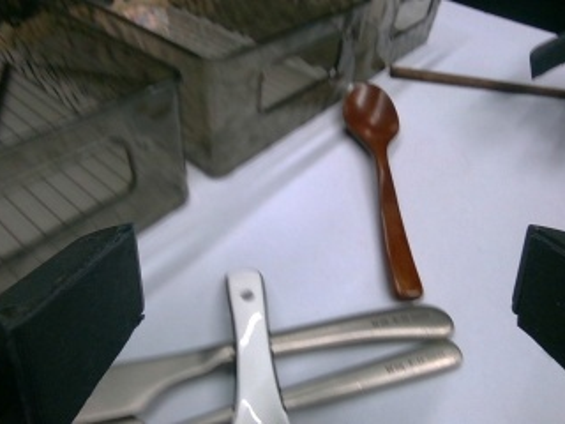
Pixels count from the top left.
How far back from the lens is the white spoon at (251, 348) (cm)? Approx. 15.4 cm
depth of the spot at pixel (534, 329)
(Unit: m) Approx. 0.080 m
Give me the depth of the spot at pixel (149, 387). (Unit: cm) Approx. 14.9 cm
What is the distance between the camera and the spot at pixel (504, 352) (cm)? Approx. 17.6 cm
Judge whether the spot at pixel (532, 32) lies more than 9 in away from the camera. Yes
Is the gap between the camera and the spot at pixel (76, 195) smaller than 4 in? No
